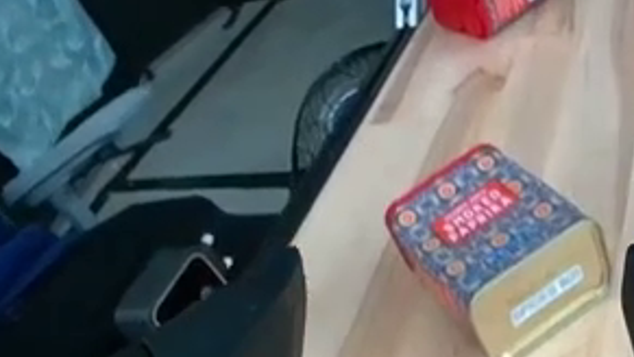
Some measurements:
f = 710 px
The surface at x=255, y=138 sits 234.5 cm from the camera.
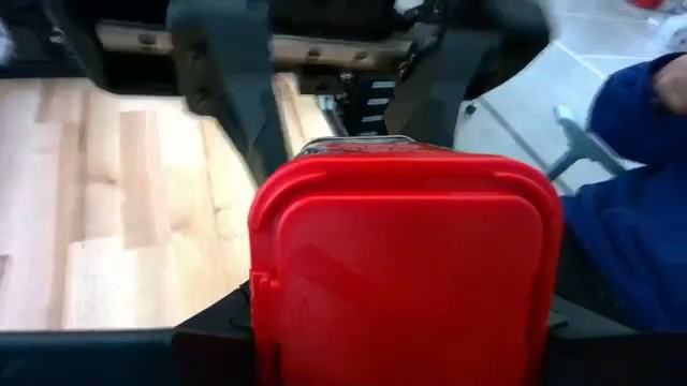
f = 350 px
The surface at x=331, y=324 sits 5.5 cm from the camera.
